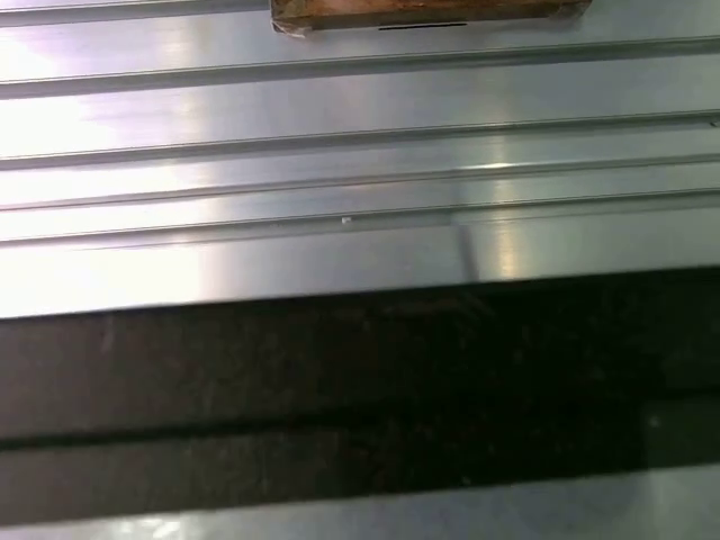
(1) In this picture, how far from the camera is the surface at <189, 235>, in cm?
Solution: roughly 21.8cm
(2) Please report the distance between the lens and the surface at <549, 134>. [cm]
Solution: roughly 22.3cm
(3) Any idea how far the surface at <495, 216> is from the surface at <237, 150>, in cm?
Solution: roughly 13.2cm
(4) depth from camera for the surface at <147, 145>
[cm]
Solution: roughly 21.5cm
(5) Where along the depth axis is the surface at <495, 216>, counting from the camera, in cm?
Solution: roughly 22.2cm
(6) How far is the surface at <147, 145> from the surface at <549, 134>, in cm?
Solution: roughly 19.9cm
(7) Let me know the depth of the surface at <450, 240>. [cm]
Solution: roughly 23.7cm
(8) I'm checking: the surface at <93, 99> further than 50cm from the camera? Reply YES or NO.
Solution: NO
